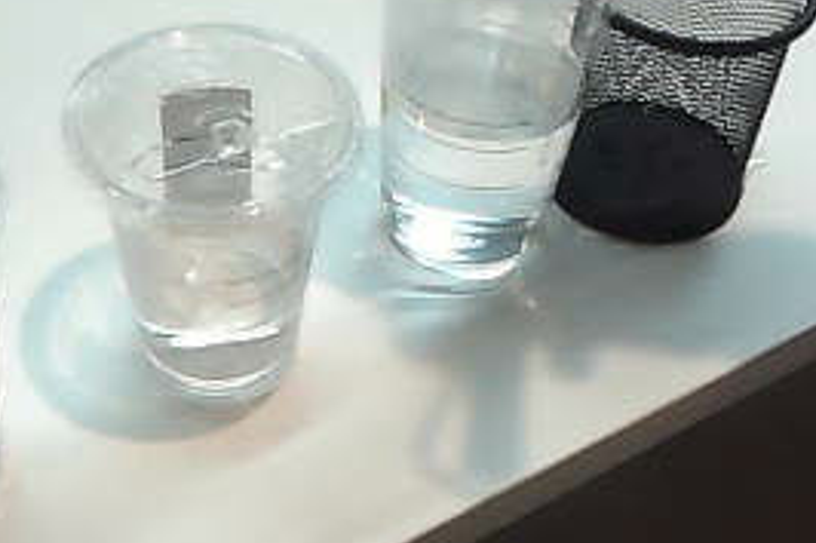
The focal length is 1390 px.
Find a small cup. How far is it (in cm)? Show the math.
Pixel: (213, 136)
Opposite edges: (144, 348), (238, 30)
Apparent size = √((238 - 144)² + (348 - 30)²) = 332 px
Real size ≈ 11.6 cm
Distance from the camera = focal length × real size / apparent size = 1390 × 11.6 / 332 = 48.6 cm
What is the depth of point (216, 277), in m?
0.453
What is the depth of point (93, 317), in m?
0.531
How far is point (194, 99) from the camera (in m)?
0.460
